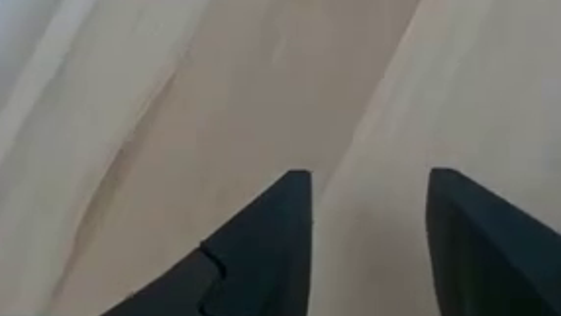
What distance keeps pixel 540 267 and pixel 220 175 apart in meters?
0.08

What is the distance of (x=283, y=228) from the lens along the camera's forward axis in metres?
0.08

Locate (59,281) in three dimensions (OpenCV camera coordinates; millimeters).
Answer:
(-52, 29, 155)

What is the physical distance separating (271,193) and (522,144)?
0.171ft

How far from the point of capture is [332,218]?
0.426 ft

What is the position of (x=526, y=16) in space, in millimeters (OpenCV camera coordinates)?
(48, -28, 121)

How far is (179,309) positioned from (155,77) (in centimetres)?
10.1

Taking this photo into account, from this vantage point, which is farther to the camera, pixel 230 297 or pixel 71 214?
pixel 71 214

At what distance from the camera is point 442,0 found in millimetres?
129

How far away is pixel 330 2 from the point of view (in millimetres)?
139

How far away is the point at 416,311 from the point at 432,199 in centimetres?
2.6

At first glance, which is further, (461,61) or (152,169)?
(152,169)

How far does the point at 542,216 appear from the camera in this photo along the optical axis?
0.11 m

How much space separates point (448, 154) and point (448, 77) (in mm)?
16

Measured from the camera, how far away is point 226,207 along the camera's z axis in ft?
0.46

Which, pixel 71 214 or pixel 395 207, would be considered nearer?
pixel 395 207

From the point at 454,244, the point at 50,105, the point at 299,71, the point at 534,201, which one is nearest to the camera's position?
the point at 454,244

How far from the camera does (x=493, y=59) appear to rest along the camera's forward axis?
122 mm

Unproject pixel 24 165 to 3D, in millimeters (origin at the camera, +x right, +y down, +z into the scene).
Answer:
(-66, 2, 167)

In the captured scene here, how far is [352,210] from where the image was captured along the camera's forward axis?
5.06 inches

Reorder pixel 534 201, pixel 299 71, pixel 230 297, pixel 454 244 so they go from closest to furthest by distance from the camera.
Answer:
1. pixel 230 297
2. pixel 454 244
3. pixel 534 201
4. pixel 299 71

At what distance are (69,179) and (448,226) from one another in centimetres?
10.1

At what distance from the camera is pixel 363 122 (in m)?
0.13
